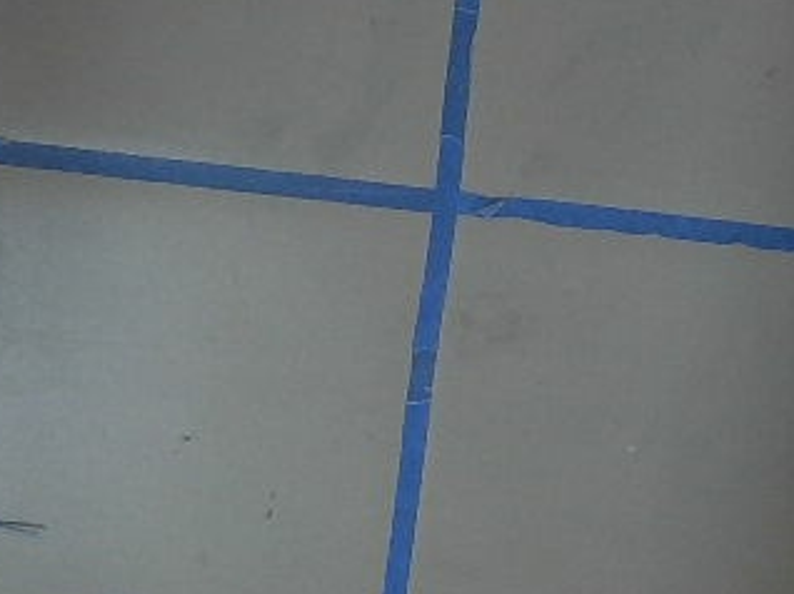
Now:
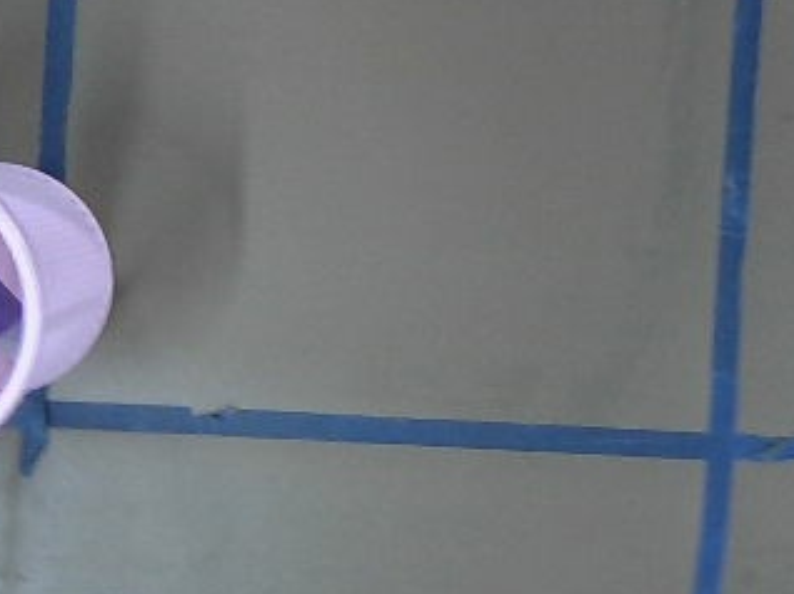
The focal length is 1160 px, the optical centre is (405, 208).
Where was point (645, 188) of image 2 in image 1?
out of view
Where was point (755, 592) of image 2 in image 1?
[468, 332]
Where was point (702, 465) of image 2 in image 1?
[429, 218]
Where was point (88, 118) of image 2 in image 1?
out of view
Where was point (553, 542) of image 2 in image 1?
[290, 277]
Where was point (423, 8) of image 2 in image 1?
out of view
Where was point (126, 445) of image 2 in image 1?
out of view
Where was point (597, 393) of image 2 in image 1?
[337, 147]
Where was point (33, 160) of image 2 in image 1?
out of view
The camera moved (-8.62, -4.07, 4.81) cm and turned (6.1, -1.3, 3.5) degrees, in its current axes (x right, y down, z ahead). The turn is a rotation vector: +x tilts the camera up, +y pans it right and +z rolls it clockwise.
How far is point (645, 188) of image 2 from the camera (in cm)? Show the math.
Match in image 1: out of view, so can't triangulate
Estimated depth ~ 41.7 cm
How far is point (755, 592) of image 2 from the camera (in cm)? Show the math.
Match in image 1: (468, 332)
Lens distortion: small
With the camera's turn undone = (468, 332) rotated by (-6.1, 1.3, -3.5) degrees = (507, 454)
Disparity in x = 507 - 755 = -248 px
Pixels from centre = 507 - 405 = 102 px
Depth = (focal length * move right - pixels from centre * move ahead) / disparity = (1160 * (-8.62) - 102 * 4.81) / (-248) = (-9999.2 - 490.62) / (-248) = -10489.82 / (-248) = 42.3 cm
